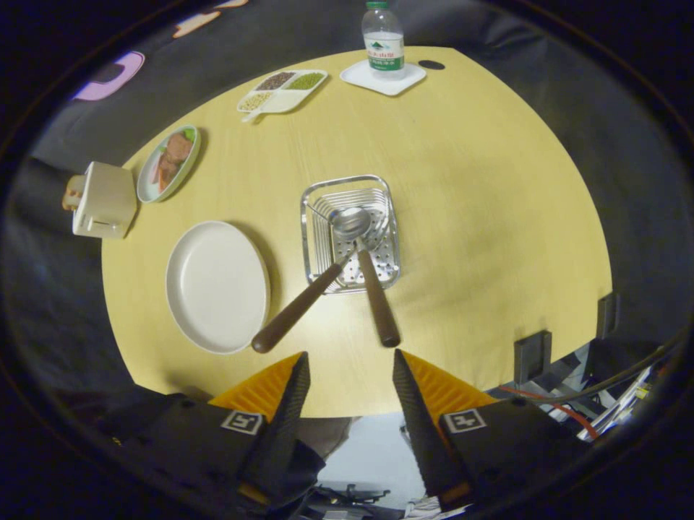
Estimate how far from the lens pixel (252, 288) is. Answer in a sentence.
From the viewpoint of this photo, pixel (252, 288) is 30.3 cm away.

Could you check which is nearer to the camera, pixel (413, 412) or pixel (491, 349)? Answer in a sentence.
Between pixel (413, 412) and pixel (491, 349), the one that comes first in depth is pixel (413, 412).

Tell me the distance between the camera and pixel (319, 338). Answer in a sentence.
The estimated depth of pixel (319, 338) from the camera is 28.7 cm.

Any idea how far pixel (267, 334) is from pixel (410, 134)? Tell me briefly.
Straight-line distance, pixel (267, 334) to pixel (410, 134): 35.8 cm.

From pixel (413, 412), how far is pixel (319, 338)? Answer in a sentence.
The segment joining pixel (413, 412) and pixel (319, 338) has a length of 21.9 cm.

